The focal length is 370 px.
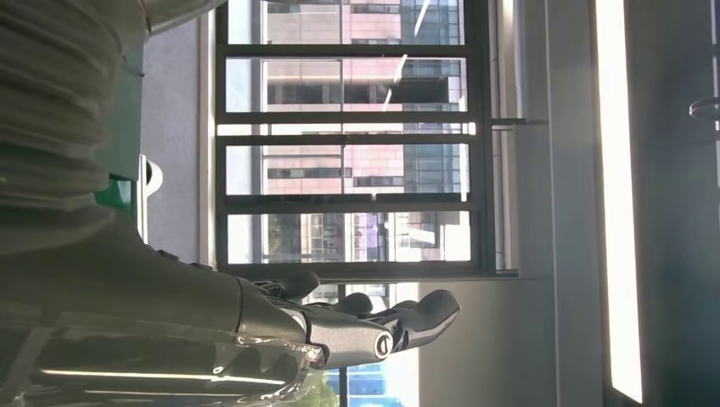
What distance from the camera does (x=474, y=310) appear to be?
2003mm

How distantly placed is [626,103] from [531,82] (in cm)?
93.7

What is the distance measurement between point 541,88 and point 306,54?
137.6 cm

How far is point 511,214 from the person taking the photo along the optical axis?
6.751ft

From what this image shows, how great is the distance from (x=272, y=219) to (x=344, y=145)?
0.609 meters

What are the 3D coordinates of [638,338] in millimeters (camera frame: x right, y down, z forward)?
(934, 438, 1210)

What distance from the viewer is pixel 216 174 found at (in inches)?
83.70

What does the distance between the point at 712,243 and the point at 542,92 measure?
3.554 feet

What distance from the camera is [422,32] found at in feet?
7.097

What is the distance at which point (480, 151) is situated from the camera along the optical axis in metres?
2.102

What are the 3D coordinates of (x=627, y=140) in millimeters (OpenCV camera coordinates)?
(900, -228, 1212)

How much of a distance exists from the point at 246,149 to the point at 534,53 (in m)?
1.761

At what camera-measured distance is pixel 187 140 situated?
185.7 cm

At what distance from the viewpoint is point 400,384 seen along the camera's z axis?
207.6cm

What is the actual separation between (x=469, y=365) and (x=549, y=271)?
677 mm

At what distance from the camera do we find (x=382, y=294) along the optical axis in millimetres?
2088

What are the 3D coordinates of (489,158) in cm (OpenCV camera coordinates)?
(74.8, -28.3, 209.3)

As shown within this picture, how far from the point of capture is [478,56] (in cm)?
212.6
